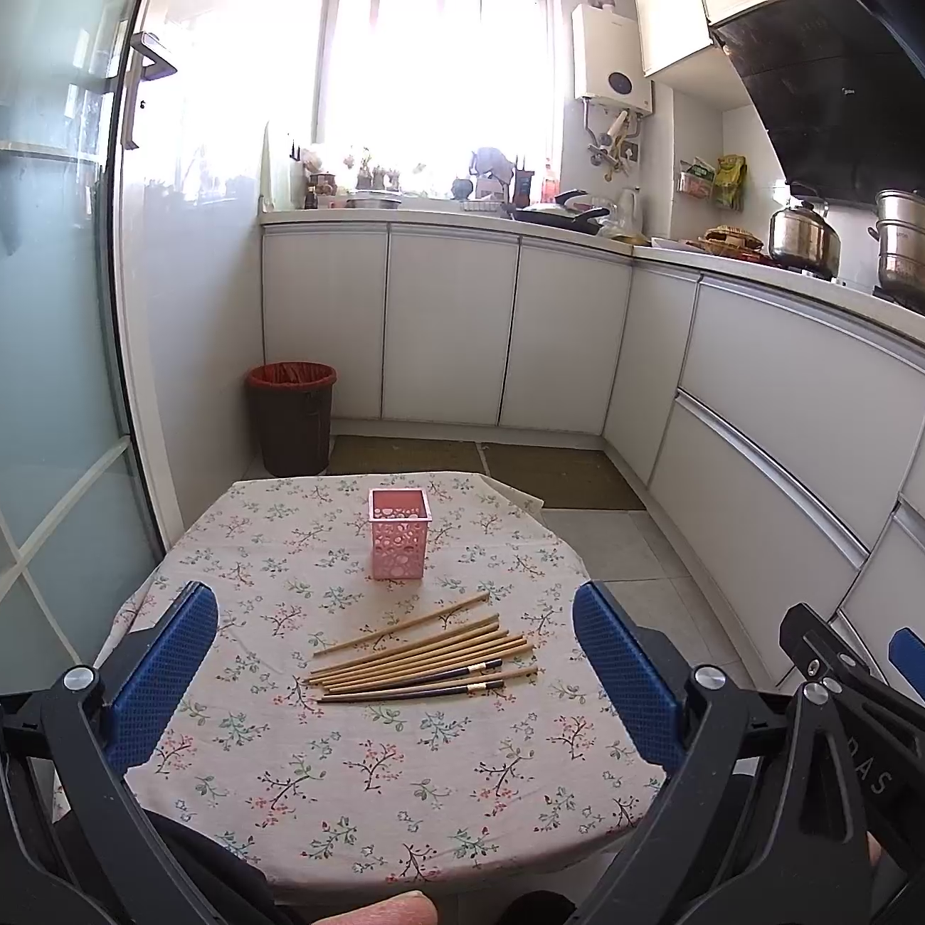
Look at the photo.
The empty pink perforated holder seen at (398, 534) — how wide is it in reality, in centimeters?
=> 7.0 cm.
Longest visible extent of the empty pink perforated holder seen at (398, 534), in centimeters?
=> 12.6 cm.
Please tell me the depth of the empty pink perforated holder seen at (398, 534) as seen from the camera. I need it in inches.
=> 21.5 in.
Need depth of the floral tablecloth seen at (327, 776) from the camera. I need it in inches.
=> 12.9 in.
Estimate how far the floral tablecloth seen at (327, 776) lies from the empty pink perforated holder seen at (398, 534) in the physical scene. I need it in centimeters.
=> 30.3 cm.
